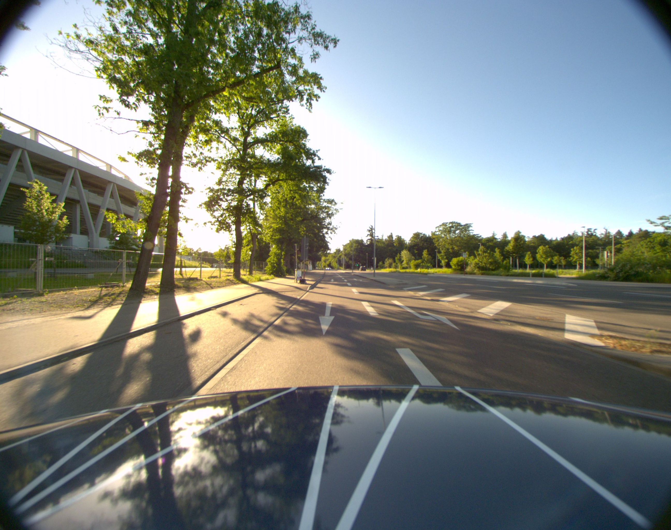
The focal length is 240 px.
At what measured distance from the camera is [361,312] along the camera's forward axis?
8.51m

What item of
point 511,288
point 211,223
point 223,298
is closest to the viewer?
point 223,298

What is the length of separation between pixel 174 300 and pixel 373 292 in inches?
415

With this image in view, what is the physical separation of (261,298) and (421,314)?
772cm

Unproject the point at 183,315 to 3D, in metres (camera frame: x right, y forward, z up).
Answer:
(-4.78, 7.34, -1.48)

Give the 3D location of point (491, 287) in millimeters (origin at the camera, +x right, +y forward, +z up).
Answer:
(10912, 16621, -1372)

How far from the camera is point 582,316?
283 inches

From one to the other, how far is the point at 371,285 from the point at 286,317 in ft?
40.1

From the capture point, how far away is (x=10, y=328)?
5439 millimetres

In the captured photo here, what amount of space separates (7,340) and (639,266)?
34.9 meters

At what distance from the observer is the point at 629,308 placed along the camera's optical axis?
8269 millimetres

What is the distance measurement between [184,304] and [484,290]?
16150 millimetres

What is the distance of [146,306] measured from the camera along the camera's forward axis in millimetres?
8601

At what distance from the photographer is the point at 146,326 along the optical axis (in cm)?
595

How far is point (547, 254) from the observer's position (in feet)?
158

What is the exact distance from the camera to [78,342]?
15.4 feet

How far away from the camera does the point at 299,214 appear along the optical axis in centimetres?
3646

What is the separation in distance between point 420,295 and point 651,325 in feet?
24.6

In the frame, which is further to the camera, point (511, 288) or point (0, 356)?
point (511, 288)

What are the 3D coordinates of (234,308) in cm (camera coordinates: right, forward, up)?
(-395, 905, -157)

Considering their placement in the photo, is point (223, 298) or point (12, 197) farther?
point (12, 197)

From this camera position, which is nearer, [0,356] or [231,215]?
[0,356]

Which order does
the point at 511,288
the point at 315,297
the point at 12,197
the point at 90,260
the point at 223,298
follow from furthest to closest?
the point at 12,197 → the point at 90,260 → the point at 511,288 → the point at 315,297 → the point at 223,298
